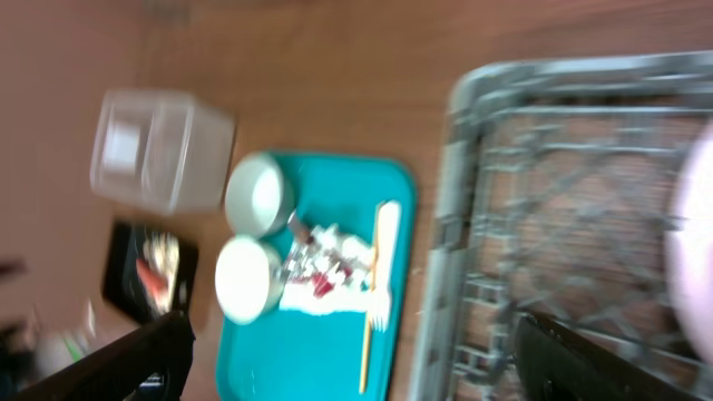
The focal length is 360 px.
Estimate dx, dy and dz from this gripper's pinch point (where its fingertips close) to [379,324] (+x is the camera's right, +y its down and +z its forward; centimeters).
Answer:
(3.3, 12.1, 35.2)

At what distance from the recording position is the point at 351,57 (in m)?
0.522

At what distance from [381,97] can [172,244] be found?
50.3cm

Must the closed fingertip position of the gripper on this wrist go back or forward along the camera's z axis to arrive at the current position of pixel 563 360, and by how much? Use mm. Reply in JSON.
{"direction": "back", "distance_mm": 21}

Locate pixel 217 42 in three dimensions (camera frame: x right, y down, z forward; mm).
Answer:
(-266, -307, 706)

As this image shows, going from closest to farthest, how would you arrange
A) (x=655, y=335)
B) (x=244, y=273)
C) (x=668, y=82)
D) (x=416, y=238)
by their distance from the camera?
(x=668, y=82), (x=655, y=335), (x=416, y=238), (x=244, y=273)

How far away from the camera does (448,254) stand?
0.329 meters

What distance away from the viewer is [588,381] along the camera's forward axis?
0.219ft

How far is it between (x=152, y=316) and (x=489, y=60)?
0.735m

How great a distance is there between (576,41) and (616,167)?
0.449ft

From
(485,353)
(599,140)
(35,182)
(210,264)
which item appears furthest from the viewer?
(35,182)

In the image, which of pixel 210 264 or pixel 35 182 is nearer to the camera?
pixel 210 264

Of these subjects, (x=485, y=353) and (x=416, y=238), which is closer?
(x=485, y=353)

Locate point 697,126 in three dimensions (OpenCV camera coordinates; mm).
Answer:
(292, -61, 303)

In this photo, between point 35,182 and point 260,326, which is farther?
point 35,182

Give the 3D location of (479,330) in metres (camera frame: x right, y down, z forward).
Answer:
(0.136, 0.141, 0.386)

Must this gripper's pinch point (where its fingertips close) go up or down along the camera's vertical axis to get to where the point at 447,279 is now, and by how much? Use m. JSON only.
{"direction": "down", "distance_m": 0.039}

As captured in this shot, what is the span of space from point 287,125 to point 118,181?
1.467 feet

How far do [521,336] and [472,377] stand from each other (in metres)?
0.332

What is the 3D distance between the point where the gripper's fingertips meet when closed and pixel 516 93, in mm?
311

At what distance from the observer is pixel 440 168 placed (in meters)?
0.433

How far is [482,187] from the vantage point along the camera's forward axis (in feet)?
1.305

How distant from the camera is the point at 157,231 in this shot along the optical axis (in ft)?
2.445

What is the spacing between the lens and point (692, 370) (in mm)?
290

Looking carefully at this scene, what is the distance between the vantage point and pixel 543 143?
369 mm

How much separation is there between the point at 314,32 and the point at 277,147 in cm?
18.9

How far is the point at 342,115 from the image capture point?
0.521 meters
